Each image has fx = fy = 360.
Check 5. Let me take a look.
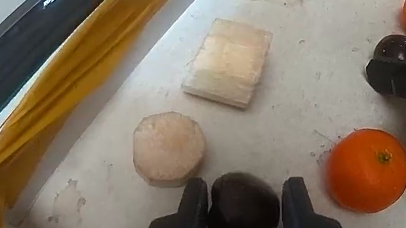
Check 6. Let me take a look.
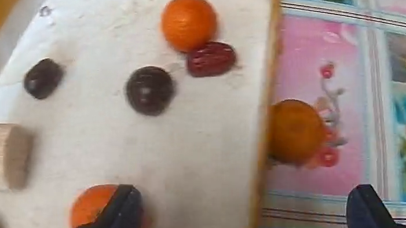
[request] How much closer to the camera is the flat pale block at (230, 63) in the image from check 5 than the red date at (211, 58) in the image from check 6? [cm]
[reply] 6.2 cm
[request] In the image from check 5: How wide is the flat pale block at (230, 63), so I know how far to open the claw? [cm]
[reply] Roughly 2.8 cm
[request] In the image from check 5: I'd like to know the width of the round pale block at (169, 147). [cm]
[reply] Roughly 2.9 cm
